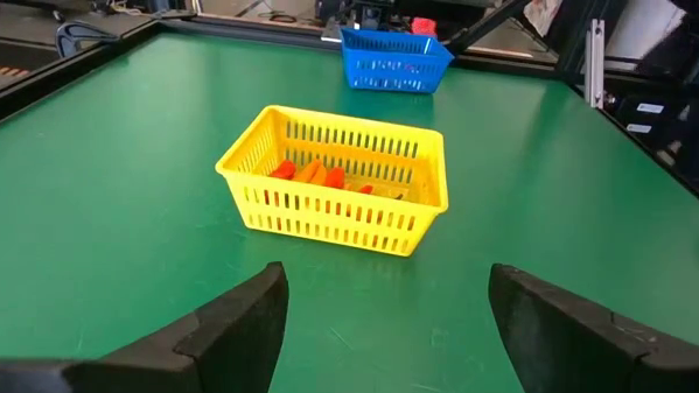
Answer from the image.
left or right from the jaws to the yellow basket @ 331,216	left
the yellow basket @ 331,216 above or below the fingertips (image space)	above
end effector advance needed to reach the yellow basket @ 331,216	150 millimetres
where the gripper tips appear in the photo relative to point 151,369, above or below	above
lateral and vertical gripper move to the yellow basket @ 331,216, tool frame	28 millimetres to the left; 36 millimetres down
